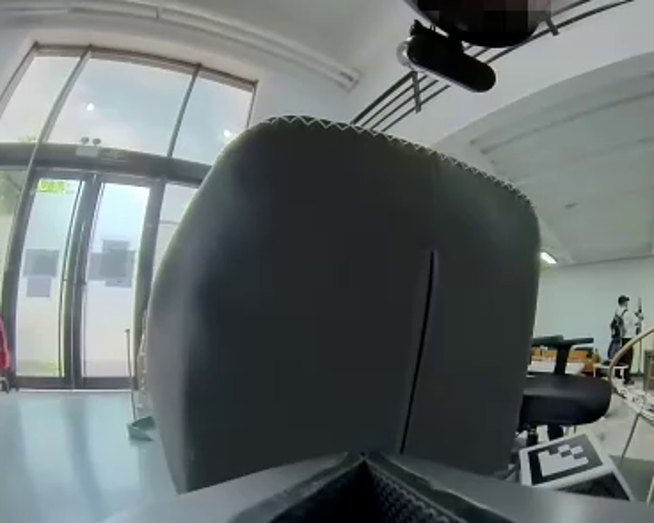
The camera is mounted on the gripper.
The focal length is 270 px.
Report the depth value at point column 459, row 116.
About 216.0 cm.
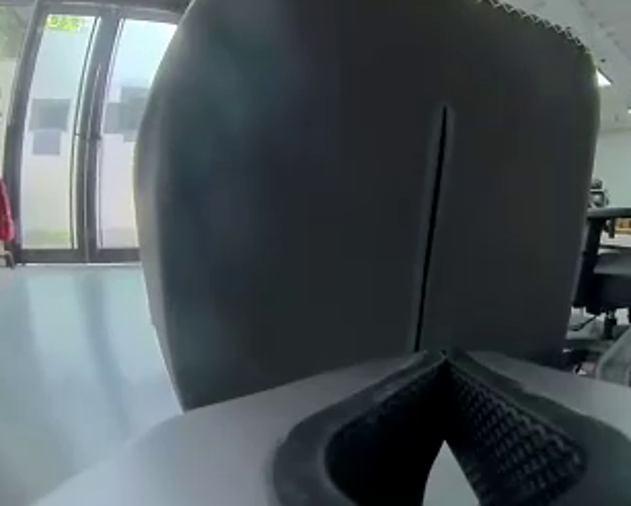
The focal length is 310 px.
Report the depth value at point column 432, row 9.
About 14.6 cm.
